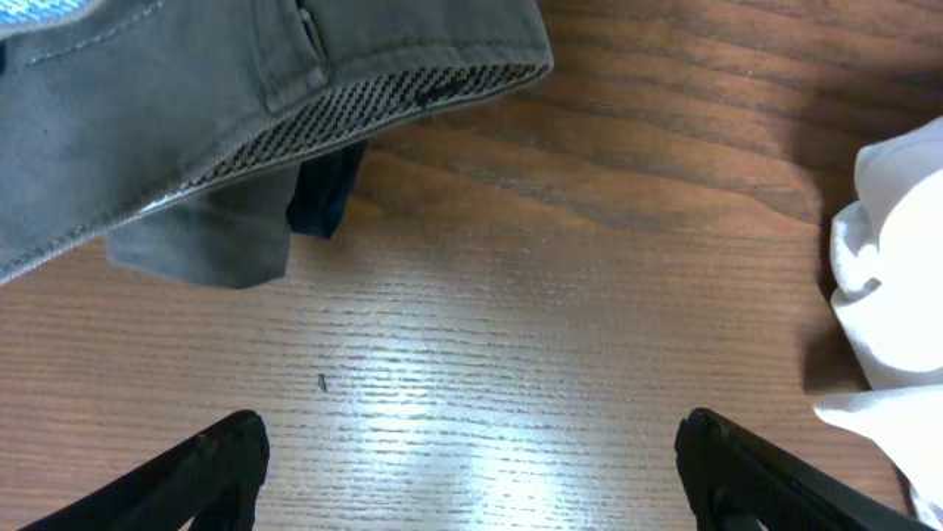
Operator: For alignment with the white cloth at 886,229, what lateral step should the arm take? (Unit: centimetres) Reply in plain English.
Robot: The arm's lateral step to align the jaws with the white cloth at 886,229 is 13.5 centimetres to the right.
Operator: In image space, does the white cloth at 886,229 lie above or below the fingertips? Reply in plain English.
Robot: In the camera image, the white cloth at 886,229 is above the fingertips.
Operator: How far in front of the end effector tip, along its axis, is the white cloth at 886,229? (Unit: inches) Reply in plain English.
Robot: The approach depth from the fingertips to the white cloth at 886,229 is about 2.9 inches.
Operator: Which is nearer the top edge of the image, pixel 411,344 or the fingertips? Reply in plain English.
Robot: Pixel 411,344 is nearer the top of the image than the fingertips.
